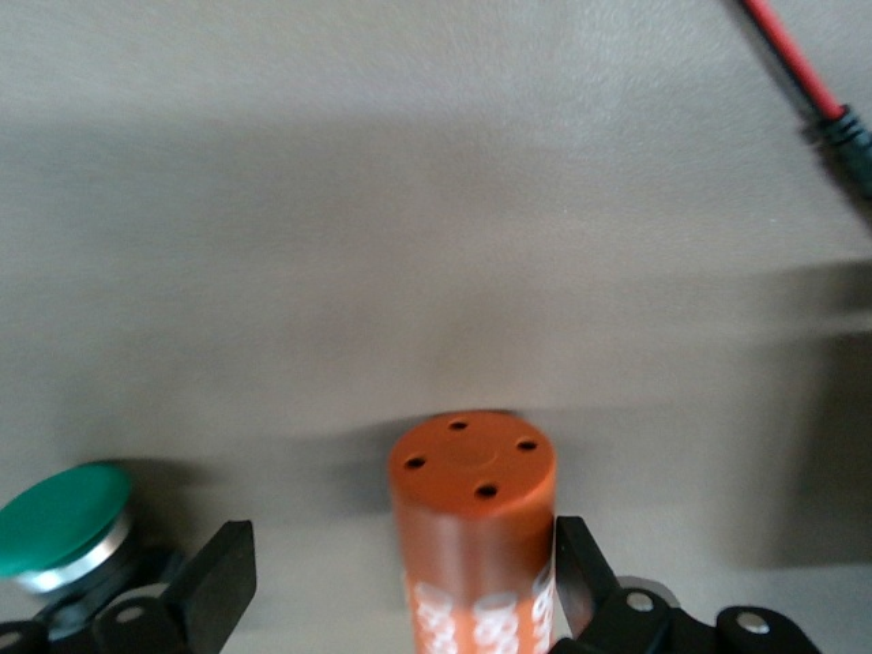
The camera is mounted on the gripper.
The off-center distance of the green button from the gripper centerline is 10.0 centimetres to the left.
